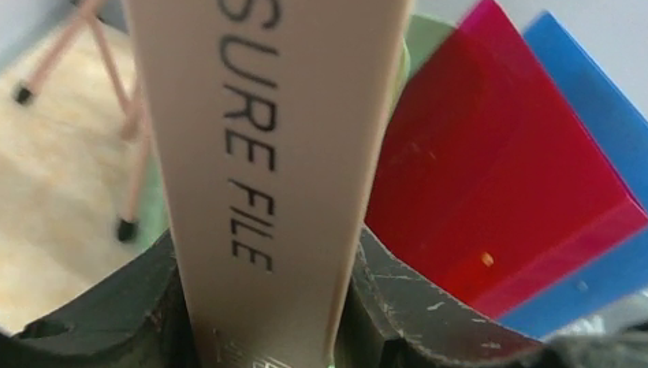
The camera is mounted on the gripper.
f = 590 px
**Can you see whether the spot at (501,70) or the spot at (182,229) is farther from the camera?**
The spot at (501,70) sits farther back.

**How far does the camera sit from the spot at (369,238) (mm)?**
118mm, roughly.

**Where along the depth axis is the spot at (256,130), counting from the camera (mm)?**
The depth is 60mm.

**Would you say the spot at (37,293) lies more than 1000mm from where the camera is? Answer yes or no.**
No

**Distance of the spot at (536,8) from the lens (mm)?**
Somewhere near 720mm.

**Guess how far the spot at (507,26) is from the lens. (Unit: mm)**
About 511mm.

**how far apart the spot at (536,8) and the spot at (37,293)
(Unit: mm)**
Around 630mm.

